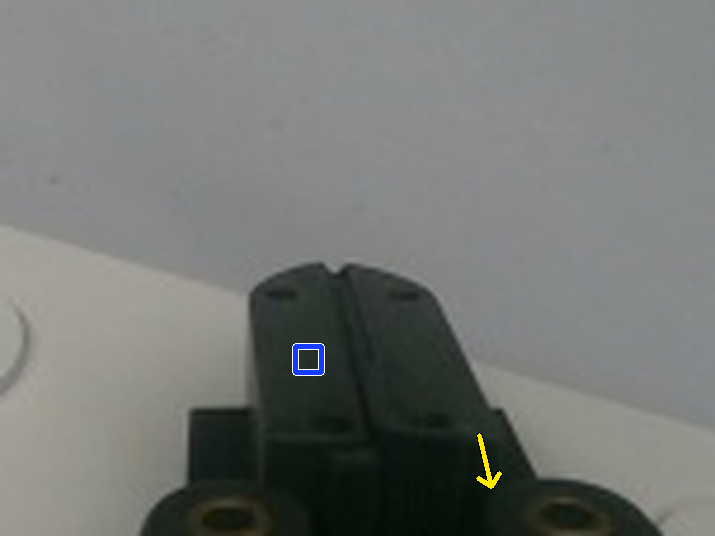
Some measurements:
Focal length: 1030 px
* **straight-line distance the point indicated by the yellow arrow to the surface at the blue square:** 0.019 meters.
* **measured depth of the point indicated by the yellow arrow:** 0.077 meters.
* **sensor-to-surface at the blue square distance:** 0.086 meters.
